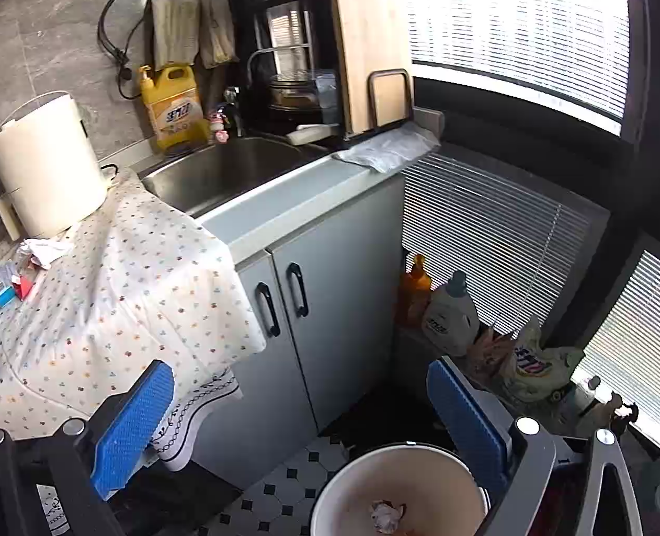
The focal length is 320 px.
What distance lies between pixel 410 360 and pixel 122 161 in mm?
1035

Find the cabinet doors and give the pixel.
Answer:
(315,307)

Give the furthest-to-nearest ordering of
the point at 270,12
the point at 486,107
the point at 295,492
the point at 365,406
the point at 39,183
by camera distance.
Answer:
the point at 365,406 → the point at 295,492 → the point at 270,12 → the point at 486,107 → the point at 39,183

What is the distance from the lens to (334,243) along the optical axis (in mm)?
563

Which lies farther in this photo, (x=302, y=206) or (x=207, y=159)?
(x=207, y=159)

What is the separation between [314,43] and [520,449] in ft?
3.038

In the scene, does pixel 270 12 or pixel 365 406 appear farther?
pixel 365 406

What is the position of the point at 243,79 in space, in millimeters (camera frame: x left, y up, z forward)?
(206, 473, 685)

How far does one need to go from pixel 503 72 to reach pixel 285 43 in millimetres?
547

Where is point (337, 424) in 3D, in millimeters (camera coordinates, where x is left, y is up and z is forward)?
(-36, -574, 1083)

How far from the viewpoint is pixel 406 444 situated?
39.6 cm

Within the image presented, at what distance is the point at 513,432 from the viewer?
0.215ft

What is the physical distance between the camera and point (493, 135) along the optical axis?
566mm

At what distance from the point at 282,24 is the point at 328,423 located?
121.8 centimetres

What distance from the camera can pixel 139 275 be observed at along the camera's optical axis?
352mm

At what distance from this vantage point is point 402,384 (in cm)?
108.7

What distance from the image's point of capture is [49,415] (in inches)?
10.39

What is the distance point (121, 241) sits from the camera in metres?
0.402

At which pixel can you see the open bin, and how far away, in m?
(404, 501), 0.477 m
